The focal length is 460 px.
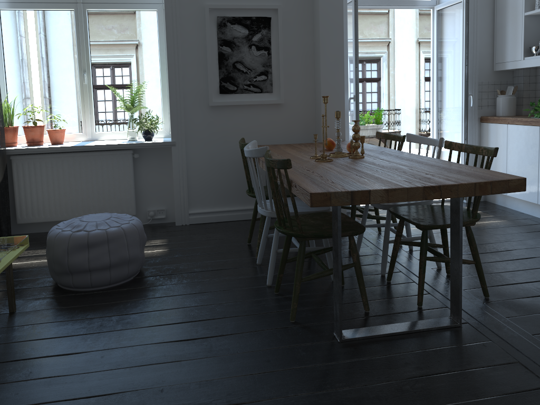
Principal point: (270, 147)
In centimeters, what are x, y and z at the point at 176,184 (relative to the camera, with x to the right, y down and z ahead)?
(-84, 34, 418)

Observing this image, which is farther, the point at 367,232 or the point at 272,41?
the point at 272,41

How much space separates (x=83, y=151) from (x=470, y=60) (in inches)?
149

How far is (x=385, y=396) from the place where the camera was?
1717 millimetres

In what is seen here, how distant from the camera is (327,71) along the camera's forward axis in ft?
13.7

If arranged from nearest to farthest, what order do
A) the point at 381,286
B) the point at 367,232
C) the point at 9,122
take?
1. the point at 381,286
2. the point at 367,232
3. the point at 9,122

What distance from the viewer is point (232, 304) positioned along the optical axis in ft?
8.32

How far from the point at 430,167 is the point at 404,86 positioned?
11373 millimetres

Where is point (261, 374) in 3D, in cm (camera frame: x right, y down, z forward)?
(-4, 92, 188)

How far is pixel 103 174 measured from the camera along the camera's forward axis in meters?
4.10

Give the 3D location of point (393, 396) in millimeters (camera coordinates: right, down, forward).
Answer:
(458, 922, 1719)

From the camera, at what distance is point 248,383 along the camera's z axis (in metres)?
1.82

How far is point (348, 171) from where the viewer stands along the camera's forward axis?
2.49 meters

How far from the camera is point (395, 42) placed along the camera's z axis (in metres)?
13.2

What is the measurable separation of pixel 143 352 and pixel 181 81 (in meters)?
2.53

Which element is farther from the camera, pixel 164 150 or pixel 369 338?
pixel 164 150

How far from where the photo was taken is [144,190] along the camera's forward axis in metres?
4.27

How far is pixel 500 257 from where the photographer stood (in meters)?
3.14

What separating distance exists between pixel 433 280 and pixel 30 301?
92.3 inches

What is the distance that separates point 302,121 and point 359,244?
147 centimetres

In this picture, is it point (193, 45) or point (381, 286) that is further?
point (193, 45)

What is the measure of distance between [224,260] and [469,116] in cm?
293

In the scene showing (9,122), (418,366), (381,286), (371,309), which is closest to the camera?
(418,366)
